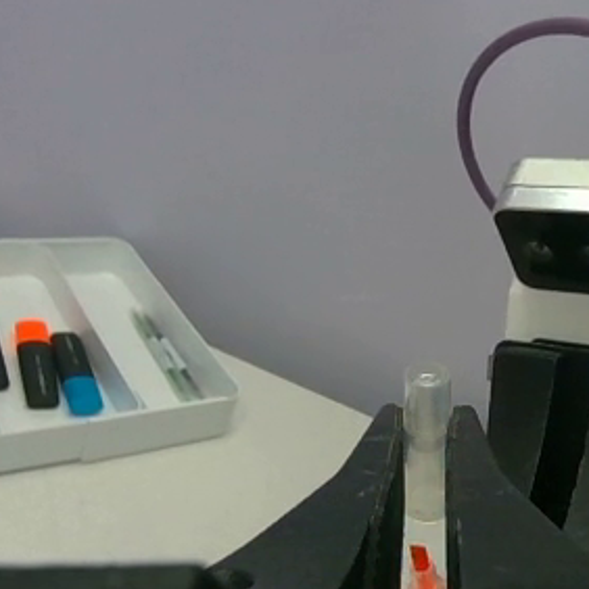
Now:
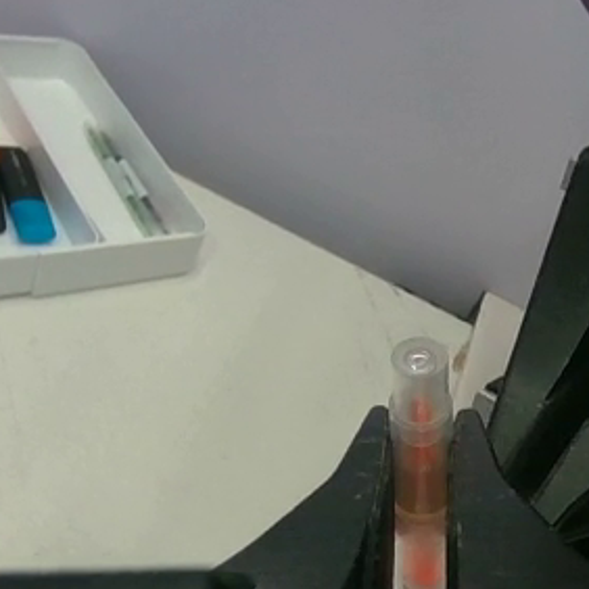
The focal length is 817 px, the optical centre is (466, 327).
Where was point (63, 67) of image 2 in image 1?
[112, 262]
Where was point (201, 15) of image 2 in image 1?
[232, 207]
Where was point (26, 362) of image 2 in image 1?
[73, 521]
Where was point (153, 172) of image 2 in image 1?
[191, 347]
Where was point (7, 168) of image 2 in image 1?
[61, 350]
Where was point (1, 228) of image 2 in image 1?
[55, 403]
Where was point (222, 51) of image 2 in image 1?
[251, 236]
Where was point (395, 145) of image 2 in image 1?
[410, 306]
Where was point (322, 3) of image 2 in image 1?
[337, 187]
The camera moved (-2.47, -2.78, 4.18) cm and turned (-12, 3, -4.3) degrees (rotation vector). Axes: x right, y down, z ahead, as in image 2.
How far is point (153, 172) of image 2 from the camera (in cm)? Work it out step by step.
Match in image 1: (191, 347)
Lens distortion: small
Without the rotation = (191, 347) rotated by (12, -3, 4.3) degrees = (142, 150)
Shift in y = 150 - 172 = -22 px
Pixels from centre = 150 - 327 = -177 px
Depth = (focal length · move down - pixels from centre · move ahead) / shift = (817 · (-2.78) - (-177) · 4.18) / (-22) = (-2271.26 - (-739.86)) / (-22) = -1531.4 / (-22) = 69.6 cm
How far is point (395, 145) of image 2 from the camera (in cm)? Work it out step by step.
Match in image 1: (410, 306)
Lens distortion: small
Without the rotation = (410, 306) rotated by (12, -3, 4.3) degrees = (373, 125)
Shift in x = 373 - 395 = -22 px
Pixels from centre = 373 - 466 = -93 px
Depth = (focal length · move right - pixels from centre · move ahead) / shift = (817 · (-2.47) - (-93) · 4.18) / (-22) = (-2017.99 - (-388.74)) / (-22) = -1629.25 / (-22) = 74.1 cm
